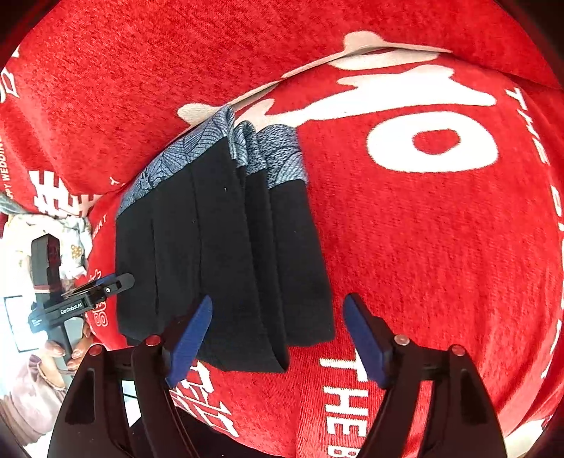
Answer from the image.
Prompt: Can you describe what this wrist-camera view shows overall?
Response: A folded black garment with a patterned grey-blue band lies on a bright red fabric surface printed with white lettering and shapes. Black gripper fingers with blue-grey pads reach in from the bottom edge. At the left, a person's hand is holding another black gripper device.

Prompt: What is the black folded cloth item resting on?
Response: It is resting on the red fabric with white printing.

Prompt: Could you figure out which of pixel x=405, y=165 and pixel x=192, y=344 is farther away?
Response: pixel x=405, y=165

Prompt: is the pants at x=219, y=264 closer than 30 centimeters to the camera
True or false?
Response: true

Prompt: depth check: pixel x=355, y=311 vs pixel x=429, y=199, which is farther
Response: pixel x=429, y=199

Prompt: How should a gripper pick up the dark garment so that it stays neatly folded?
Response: Pinch all of its folded layers together firmly and lift slowly, keeping it level.

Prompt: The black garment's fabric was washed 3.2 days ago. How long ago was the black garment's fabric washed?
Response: 3.2 days ago

